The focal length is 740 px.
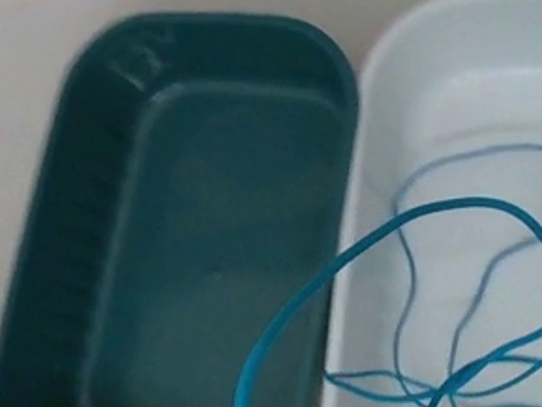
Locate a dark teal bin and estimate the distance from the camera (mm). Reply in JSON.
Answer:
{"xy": [179, 246], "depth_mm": 410}

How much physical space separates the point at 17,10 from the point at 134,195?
0.556 feet

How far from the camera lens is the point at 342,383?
31.3 centimetres

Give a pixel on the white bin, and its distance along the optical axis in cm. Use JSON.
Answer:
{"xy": [535, 96], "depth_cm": 36.3}

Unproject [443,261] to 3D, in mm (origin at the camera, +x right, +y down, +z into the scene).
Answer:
(83, 28, 362)

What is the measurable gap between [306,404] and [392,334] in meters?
0.072

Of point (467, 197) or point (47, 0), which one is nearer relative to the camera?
point (467, 197)

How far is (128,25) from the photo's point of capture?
376 mm

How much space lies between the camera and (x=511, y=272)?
35.2 centimetres

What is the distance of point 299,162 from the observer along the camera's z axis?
1.299 feet

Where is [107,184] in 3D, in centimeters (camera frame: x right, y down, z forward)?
(-9.3, -1.1, 41.8)

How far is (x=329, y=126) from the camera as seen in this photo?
0.393 meters

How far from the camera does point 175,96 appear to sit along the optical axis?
16.89 inches

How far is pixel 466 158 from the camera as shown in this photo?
368 millimetres

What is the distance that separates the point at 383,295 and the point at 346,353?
0.055 meters

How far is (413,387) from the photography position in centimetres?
35.4

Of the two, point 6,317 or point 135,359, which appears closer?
point 6,317

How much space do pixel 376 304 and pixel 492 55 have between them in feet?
0.435

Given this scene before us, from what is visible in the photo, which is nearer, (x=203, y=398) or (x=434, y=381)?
(x=434, y=381)
